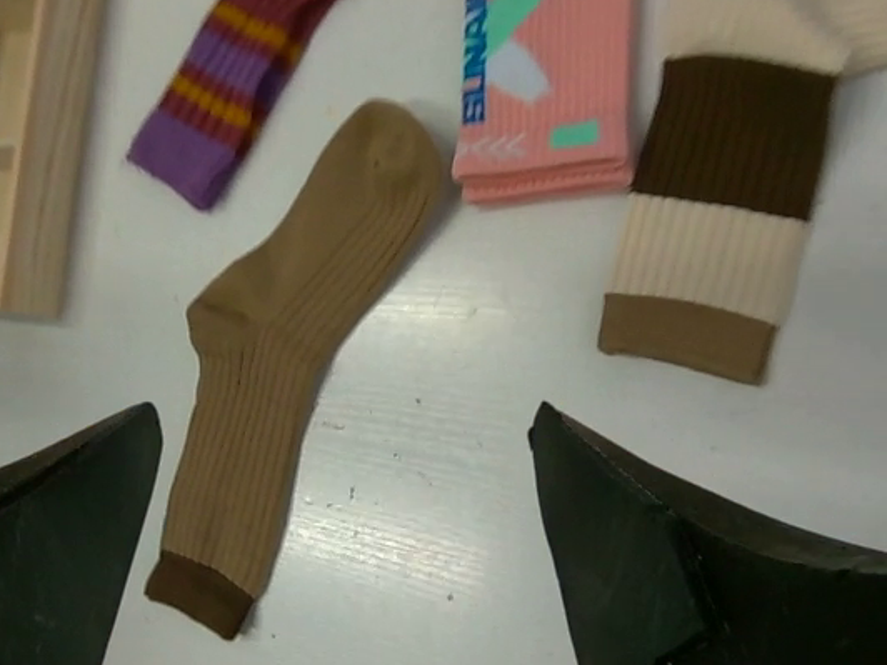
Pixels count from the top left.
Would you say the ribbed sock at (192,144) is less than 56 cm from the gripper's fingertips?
yes
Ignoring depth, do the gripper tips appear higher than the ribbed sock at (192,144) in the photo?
no
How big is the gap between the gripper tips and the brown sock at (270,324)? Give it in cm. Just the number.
24
